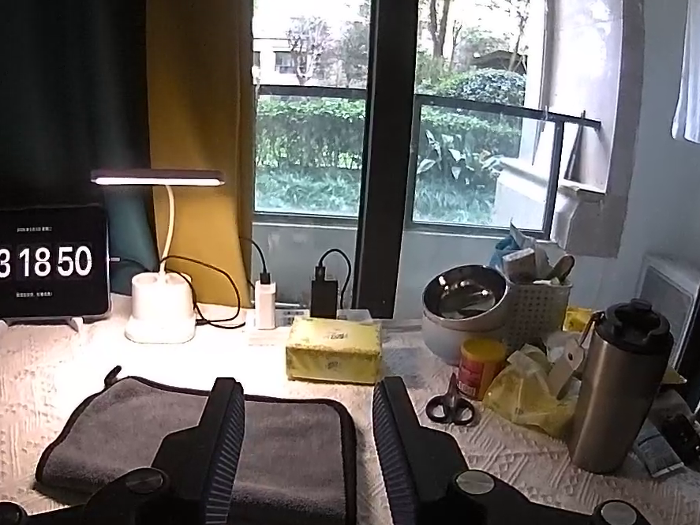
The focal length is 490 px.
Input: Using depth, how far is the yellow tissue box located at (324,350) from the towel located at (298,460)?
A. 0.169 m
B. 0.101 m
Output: A. 0.169 m
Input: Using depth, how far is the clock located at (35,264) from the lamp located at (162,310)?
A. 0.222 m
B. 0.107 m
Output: A. 0.222 m
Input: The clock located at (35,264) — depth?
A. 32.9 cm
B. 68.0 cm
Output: B. 68.0 cm
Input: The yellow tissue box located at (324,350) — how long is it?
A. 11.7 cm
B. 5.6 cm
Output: A. 11.7 cm
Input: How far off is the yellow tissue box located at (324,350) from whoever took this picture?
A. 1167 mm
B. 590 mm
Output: B. 590 mm
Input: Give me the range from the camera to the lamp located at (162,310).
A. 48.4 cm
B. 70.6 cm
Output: B. 70.6 cm
